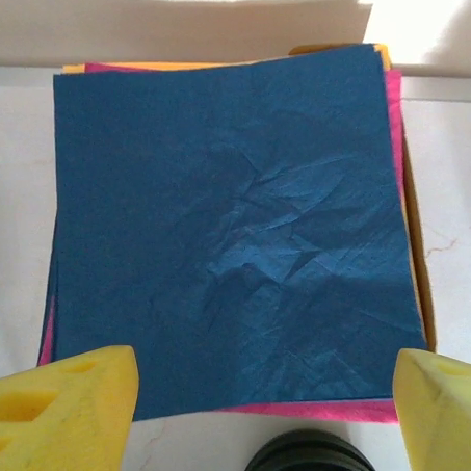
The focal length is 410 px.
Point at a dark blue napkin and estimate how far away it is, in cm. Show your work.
Pixel: (232, 244)
Endpoints: (54, 253), (403, 218)
Size in pixels = sqrt((403 - 54)**2 + (253 - 218)**2) = 351 px
True size ~ 19.6 cm
Depth = focal length * true size / size in pixels = 410 * 19.6 / 351 = 22.9 cm
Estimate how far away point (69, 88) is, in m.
0.246
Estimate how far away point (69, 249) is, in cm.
22.9
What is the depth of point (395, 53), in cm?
31.5
